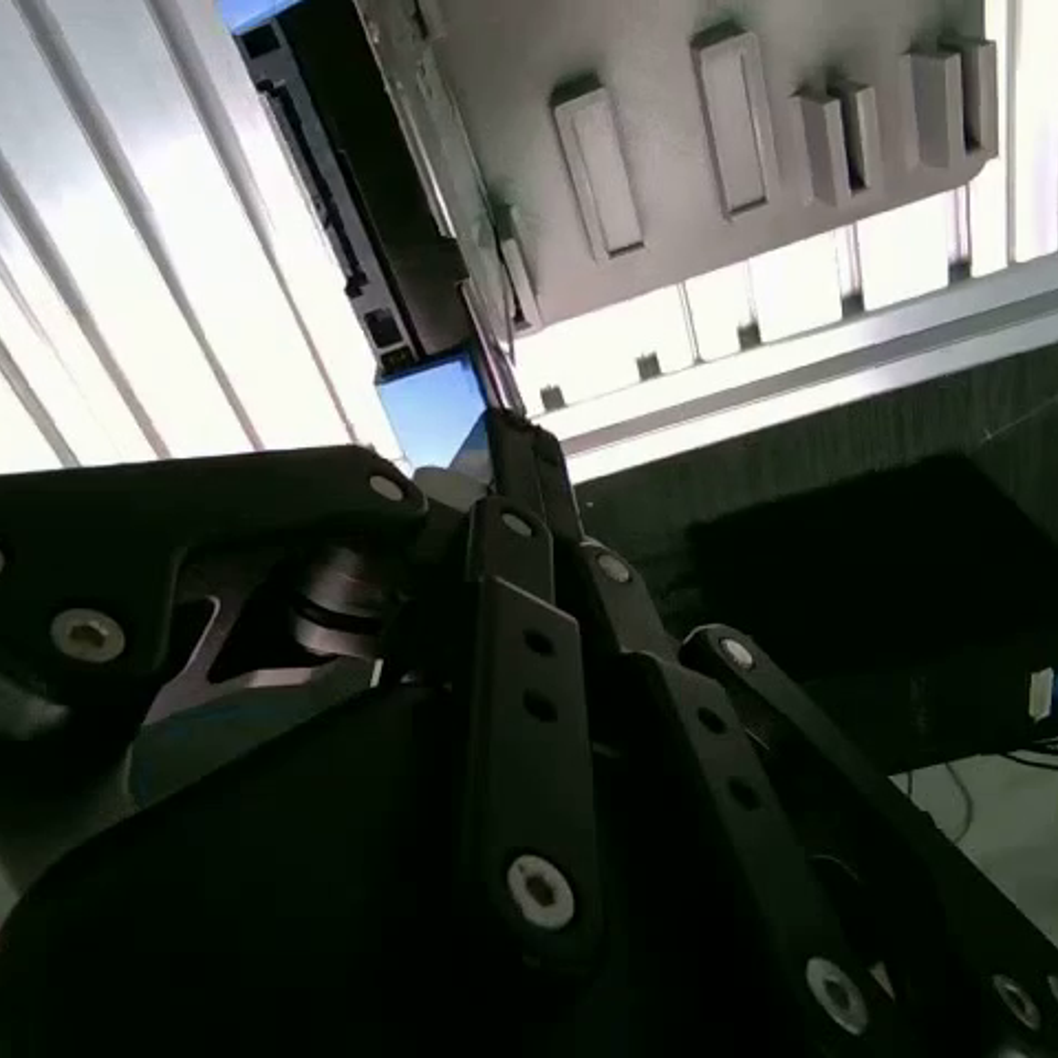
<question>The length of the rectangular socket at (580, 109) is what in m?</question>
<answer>around 0.055m</answer>
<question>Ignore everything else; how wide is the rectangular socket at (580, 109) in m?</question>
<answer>around 0.018m</answer>
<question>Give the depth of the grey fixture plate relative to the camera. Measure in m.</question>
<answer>around 0.276m</answer>
